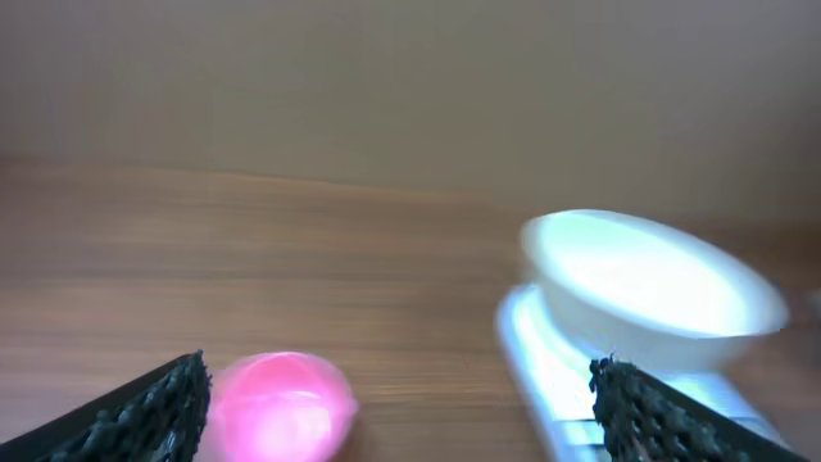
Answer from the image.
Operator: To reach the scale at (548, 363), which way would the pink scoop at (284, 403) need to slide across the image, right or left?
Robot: right
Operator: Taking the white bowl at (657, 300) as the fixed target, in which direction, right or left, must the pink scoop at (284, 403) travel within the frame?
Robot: right
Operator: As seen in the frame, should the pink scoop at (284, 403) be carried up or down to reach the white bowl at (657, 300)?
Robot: up
